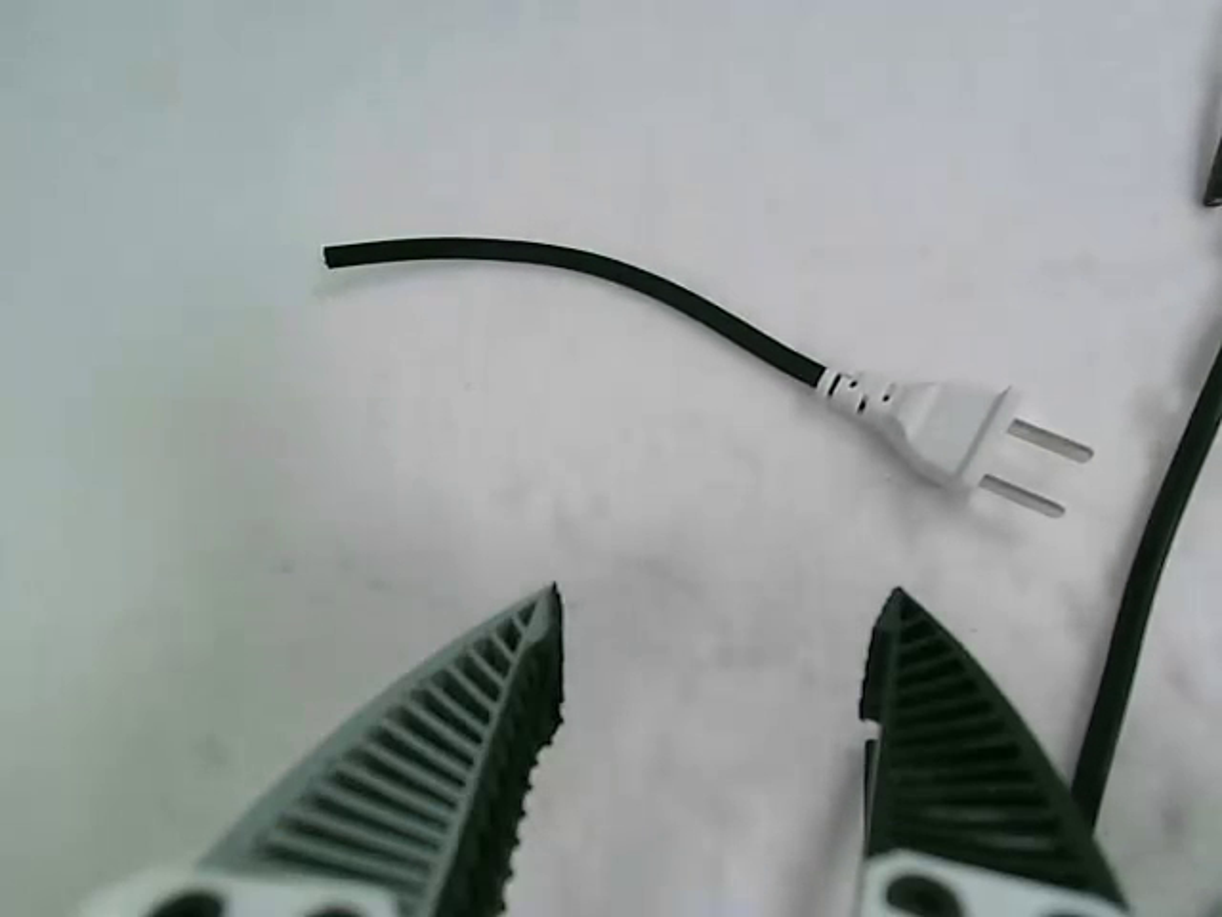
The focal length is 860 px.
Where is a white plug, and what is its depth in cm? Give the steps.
Position in the image: (948, 428)
Endpoints: (937, 483), (964, 385)
Apparent size = √((964 − 937)² + (483 − 385)²) = 102 px
Actual size ≈ 2.1 cm
Depth = focal length × actual size / apparent size = 860 × 2.1 / 102 = 17.7 cm
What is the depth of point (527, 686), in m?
0.107
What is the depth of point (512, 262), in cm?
21.8
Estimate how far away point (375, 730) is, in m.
0.095
